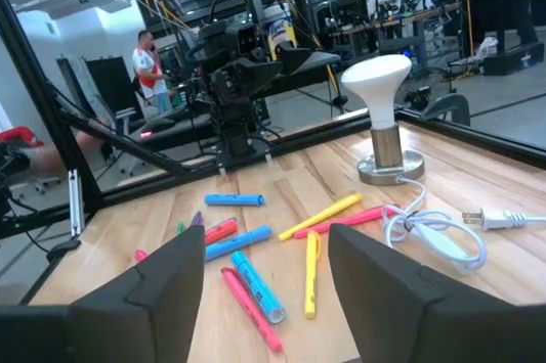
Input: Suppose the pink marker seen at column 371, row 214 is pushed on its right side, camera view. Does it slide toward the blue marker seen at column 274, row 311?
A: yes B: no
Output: A
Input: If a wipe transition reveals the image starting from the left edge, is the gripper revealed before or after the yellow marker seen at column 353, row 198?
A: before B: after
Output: A
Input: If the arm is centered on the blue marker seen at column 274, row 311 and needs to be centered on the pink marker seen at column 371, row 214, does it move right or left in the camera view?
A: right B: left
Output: A
